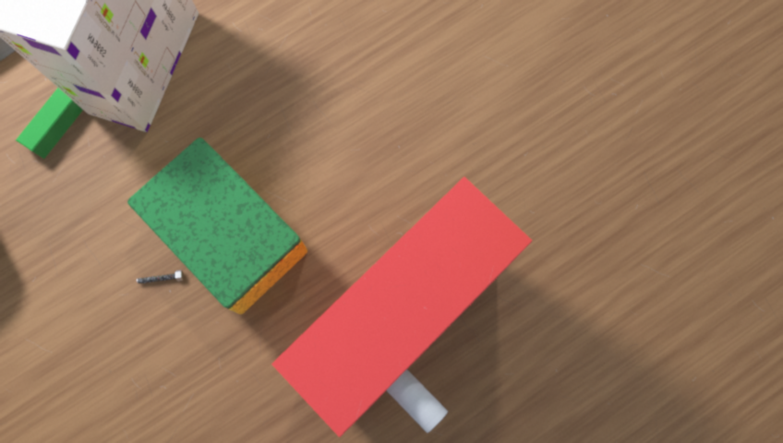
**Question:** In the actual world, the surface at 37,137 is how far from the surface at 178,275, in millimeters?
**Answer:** 135

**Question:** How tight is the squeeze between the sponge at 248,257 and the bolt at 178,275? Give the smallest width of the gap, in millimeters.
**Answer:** 7

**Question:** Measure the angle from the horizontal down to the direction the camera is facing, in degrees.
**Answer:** 77

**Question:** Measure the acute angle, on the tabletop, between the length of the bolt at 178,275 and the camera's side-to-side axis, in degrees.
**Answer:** 8

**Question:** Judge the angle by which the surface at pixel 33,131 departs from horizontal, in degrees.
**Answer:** 0

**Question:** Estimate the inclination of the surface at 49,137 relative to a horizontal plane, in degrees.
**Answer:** 89

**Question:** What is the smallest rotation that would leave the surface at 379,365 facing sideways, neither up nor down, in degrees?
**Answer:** 90

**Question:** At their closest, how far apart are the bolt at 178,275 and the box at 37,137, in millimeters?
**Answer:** 112

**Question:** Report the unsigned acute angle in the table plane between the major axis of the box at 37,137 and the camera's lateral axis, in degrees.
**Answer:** 58

